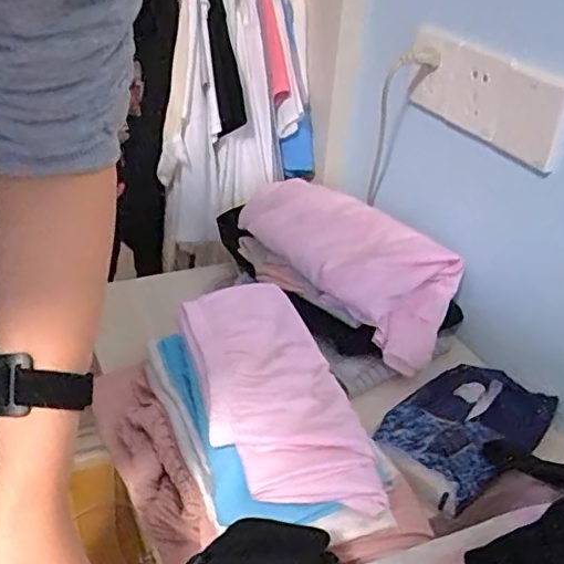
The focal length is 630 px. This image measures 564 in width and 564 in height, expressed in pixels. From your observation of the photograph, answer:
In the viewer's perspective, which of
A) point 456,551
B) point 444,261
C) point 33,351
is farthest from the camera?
point 444,261

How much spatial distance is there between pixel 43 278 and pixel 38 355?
4.5cm

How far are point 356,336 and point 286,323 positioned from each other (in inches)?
4.52

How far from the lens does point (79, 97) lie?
320 mm

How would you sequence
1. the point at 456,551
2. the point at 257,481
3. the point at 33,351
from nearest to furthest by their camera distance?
1. the point at 33,351
2. the point at 456,551
3. the point at 257,481

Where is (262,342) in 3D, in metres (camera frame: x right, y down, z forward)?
(-0.020, 0.062, 0.635)

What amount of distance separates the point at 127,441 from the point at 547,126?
0.503m

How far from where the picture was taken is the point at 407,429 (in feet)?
2.134

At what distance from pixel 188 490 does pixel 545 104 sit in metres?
0.480

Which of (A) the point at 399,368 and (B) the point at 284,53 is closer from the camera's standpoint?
(A) the point at 399,368

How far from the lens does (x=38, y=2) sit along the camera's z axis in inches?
10.52

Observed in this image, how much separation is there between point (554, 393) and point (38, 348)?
1.784 ft

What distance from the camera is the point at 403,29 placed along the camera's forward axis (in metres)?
0.770

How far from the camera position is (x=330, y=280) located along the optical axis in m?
0.742

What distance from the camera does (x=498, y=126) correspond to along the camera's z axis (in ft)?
2.196

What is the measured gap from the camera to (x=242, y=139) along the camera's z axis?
97.2 centimetres

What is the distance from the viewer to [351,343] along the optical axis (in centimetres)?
74.5

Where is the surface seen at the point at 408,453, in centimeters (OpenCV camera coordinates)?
(12.5, 17.0, 60.9)

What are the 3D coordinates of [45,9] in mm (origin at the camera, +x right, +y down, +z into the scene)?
(-100, -115, 271)

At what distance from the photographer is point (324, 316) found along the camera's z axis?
0.764 metres

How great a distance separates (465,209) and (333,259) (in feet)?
0.571

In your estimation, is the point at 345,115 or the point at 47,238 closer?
the point at 47,238

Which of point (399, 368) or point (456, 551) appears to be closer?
point (456, 551)
